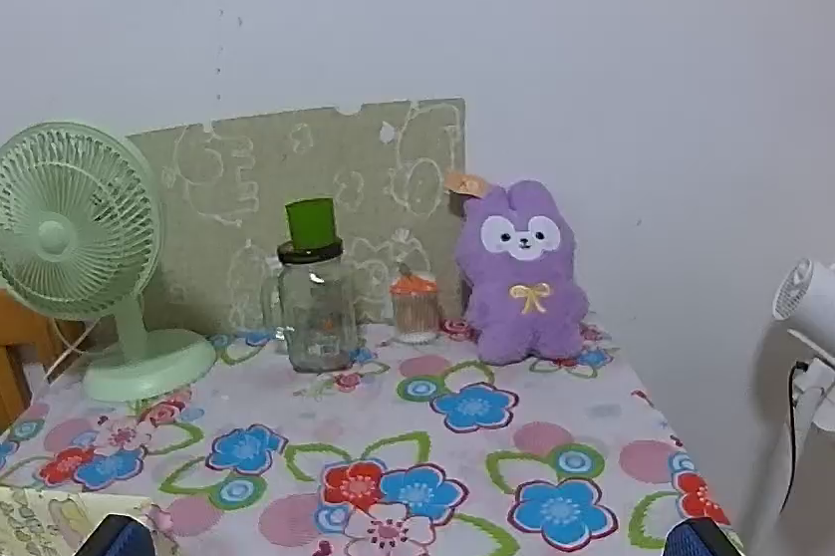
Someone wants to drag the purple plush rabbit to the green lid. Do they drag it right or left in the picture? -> Left.
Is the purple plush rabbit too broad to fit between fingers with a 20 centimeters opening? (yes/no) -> No.
